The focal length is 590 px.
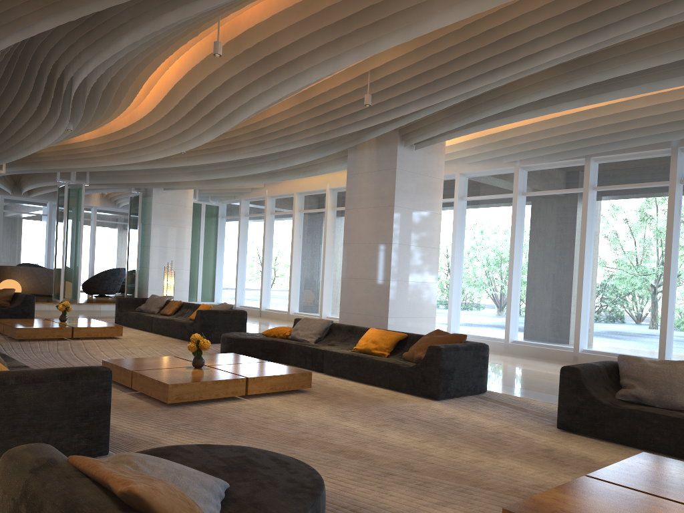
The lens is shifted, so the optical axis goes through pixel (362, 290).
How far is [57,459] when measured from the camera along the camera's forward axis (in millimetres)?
1972

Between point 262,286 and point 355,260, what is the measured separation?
704cm

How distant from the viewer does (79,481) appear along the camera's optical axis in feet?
5.81

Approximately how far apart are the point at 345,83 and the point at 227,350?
13.5 ft

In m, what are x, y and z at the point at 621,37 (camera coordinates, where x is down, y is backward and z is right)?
(-2.27, -5.32, 2.33)

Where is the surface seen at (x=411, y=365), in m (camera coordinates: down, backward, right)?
(0.83, -6.65, 0.55)

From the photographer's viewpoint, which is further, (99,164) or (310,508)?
(99,164)

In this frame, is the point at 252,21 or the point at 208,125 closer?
the point at 252,21

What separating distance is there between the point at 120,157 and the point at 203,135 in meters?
3.37

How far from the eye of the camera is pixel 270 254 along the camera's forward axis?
17.2 m

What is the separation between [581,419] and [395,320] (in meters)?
5.27

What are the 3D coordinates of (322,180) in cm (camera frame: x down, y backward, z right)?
(-284, -1517, -101)

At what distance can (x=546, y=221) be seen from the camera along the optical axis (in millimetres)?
10806

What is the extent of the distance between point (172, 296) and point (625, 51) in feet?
32.0

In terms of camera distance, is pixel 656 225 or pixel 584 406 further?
pixel 656 225

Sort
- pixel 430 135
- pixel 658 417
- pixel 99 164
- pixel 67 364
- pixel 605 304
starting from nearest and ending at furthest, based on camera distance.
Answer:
1. pixel 658 417
2. pixel 67 364
3. pixel 430 135
4. pixel 605 304
5. pixel 99 164

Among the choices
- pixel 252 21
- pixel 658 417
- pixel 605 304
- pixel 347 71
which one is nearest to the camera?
pixel 658 417

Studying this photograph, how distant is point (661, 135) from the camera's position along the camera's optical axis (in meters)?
8.73

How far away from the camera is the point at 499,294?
1149cm

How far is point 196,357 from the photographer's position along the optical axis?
6.12 meters

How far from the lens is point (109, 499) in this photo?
1651 mm

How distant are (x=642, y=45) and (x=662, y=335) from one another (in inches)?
191

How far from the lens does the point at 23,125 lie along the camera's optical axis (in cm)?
1172
